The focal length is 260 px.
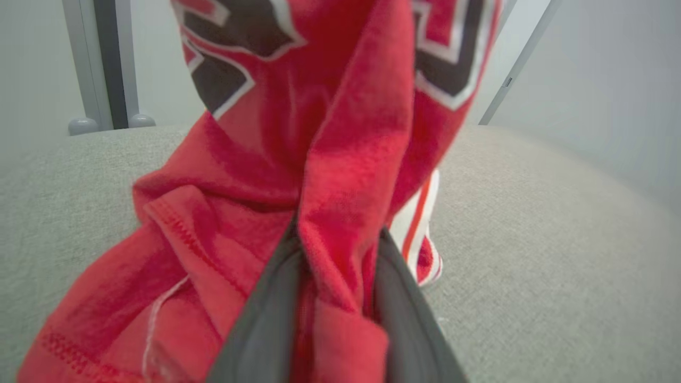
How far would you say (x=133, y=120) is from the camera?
437mm

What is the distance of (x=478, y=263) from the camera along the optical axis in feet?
0.585

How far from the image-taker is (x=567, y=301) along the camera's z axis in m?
0.170

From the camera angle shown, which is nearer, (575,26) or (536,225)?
(536,225)

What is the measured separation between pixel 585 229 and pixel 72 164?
465 millimetres

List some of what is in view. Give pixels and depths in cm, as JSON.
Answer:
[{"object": "seat", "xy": [532, 240], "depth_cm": 22.2}]

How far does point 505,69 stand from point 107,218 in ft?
3.556

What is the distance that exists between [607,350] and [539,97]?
0.861 m

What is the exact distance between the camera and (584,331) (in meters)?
0.152

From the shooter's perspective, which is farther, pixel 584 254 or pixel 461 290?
pixel 584 254

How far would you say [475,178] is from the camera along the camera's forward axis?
0.299m

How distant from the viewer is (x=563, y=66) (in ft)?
2.335

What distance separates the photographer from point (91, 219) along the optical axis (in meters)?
0.134

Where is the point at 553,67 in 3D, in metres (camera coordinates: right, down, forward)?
(0.629, -0.357, 0.735)

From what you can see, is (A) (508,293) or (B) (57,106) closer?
(A) (508,293)

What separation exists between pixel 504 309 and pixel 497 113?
36.17 inches

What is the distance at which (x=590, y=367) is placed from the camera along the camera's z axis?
0.131 m

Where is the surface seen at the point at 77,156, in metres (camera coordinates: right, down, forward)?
(-0.185, -0.023, 0.177)
